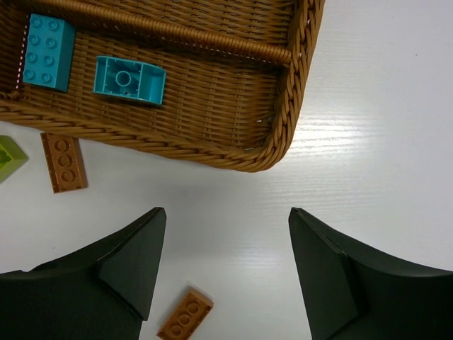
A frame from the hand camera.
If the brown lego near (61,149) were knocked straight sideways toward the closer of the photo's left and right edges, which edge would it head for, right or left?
left
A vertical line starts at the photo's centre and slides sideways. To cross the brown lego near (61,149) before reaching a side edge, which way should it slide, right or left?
left
